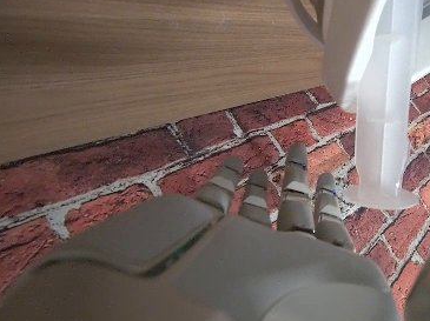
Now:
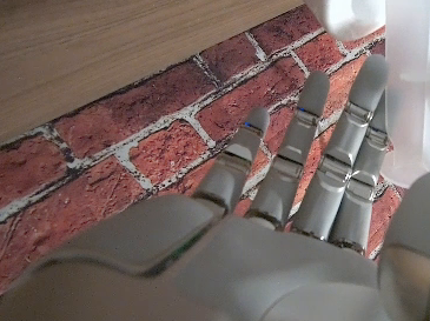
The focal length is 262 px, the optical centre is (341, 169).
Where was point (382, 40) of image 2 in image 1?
[351, 132]
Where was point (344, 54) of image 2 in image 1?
[317, 140]
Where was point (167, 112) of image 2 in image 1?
[126, 175]
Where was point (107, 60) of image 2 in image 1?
[76, 113]
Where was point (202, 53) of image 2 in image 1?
[178, 123]
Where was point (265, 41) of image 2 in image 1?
[244, 120]
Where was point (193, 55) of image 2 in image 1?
[169, 124]
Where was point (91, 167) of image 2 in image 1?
[8, 229]
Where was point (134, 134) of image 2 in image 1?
[79, 195]
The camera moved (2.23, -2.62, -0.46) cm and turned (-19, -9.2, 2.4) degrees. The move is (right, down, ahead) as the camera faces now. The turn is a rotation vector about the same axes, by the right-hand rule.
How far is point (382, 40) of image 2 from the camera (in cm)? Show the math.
Same point in image 1: (351, 132)
Lens distortion: small, but non-square pixels can throw off triangulation
Estimated depth ≈ 54.5 cm
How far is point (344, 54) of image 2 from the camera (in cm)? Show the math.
Same point in image 1: (317, 140)
Lens distortion: small, but non-square pixels can throw off triangulation
Estimated depth ≈ 49.7 cm
